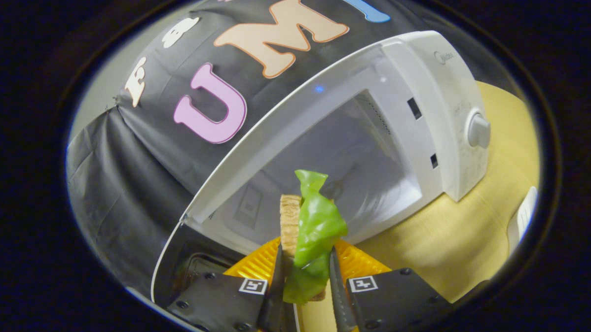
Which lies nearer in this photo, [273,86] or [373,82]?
[373,82]

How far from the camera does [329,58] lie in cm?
37.4

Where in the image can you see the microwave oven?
(431, 105)

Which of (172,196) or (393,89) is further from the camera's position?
(172,196)

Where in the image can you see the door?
(172,257)

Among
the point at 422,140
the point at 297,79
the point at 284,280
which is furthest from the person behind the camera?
the point at 297,79

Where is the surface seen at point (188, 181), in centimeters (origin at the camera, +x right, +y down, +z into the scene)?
(-52.7, 7.5, 65.0)

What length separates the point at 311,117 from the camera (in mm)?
111

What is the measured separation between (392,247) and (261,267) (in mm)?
210

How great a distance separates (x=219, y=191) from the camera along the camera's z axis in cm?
15.6

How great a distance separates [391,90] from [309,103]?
0.068m

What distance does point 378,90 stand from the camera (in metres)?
0.098

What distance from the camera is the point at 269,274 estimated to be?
0.243 ft

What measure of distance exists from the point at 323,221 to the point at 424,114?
0.137 m

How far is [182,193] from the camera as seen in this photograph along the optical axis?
64.8cm

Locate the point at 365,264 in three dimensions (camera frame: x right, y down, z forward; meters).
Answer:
(0.046, 0.074, 0.078)

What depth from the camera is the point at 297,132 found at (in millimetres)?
118

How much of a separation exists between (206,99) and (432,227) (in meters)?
0.705

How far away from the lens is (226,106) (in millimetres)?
470

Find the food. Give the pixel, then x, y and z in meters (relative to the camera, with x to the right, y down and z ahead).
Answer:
[308, 232], at (0.009, 0.053, 0.102)
